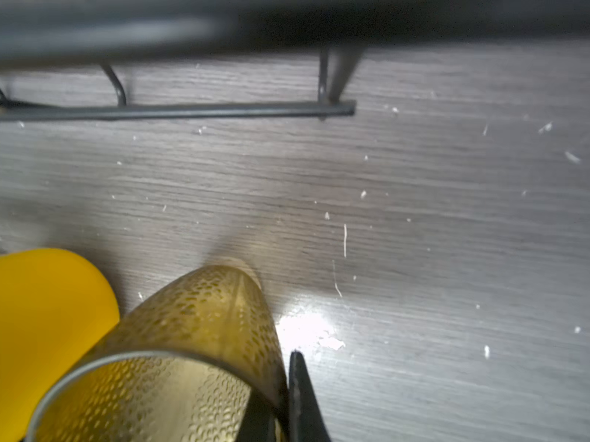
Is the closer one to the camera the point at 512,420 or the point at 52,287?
the point at 52,287

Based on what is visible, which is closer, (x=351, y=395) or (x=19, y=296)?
(x=19, y=296)

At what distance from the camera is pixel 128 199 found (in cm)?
14.3

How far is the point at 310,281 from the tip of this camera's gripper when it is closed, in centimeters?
5.3

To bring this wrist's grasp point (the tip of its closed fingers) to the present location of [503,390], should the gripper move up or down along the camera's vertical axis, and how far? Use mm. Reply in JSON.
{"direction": "down", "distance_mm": 35}

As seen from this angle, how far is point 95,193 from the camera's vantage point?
0.144m

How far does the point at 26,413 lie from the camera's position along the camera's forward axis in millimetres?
95

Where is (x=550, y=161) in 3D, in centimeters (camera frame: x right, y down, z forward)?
(12.0, -2.6, 12.5)

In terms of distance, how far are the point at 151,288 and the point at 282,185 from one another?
101 millimetres

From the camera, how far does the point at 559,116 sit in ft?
0.402

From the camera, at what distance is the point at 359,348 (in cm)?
14.4

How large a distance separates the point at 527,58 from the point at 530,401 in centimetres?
16.3

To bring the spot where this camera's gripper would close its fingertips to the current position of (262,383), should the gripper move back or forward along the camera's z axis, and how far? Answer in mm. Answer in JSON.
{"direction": "back", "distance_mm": 28}

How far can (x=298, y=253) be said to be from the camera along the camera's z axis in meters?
0.139

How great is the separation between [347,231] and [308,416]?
88 millimetres

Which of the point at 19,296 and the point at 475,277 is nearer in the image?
the point at 19,296

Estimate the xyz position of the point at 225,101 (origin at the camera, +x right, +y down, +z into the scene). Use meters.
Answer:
(-0.038, -0.060, 0.131)

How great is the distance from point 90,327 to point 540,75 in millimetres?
249

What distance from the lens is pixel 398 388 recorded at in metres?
0.145

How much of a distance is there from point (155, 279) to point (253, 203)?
0.077 m

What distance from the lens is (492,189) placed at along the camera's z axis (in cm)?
12.8

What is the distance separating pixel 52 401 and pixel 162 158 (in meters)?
0.110

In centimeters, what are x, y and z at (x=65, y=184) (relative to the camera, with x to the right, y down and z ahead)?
(-14.2, -2.1, 14.5)

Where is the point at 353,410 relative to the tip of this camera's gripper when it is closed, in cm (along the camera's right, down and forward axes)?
(4.1, 5.4, 5.5)

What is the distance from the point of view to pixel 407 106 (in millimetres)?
126
